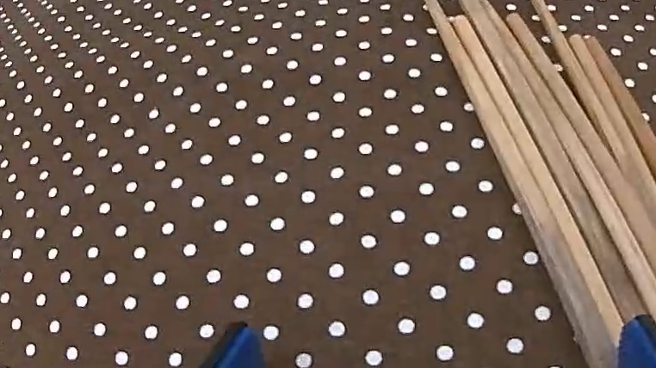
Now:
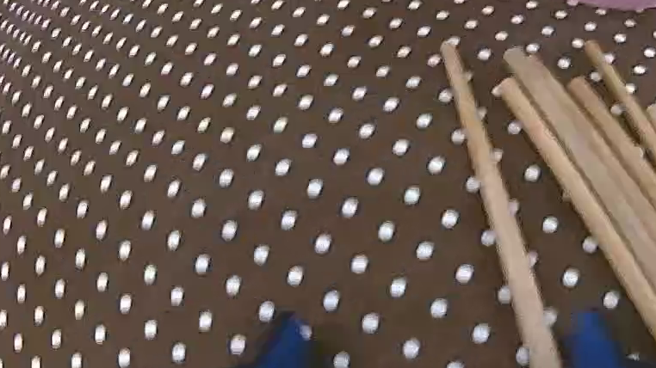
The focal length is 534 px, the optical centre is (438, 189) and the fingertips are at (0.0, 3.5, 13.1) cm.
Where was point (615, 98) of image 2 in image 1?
[546, 32]
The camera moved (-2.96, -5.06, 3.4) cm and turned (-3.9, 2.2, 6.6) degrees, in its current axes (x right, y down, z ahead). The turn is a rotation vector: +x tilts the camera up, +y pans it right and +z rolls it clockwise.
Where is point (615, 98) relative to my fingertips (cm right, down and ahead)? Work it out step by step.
Match in image 1: (546, 32)
Lens distortion: small
Corrected for the turn = (546, 32) rotated by (3.9, -2.2, -6.6) degrees = (506, -18)
Shift in y = -18 - 98 = -116 px
Pixels from centre = -18 - 189 = -207 px
Depth = (focal length * move down - pixels from centre * move ahead) / shift = (534 * (-5.06) - (-207) * 3.4) / (-116) = (-2702.04 - (-703.8)) / (-116) = -1998.24 / (-116) = 17.2 cm
Right of the camera ~ 6.0 cm
Down from the camera ~ -3.1 cm
From the fingertips = (right, down, depth) - fingertips = (6.0, -3.1, 17.2) - (0.0, 3.5, 13.1) = (6.0, -6.6, 4.1) cm
Would closing now pinch that exact spot? no
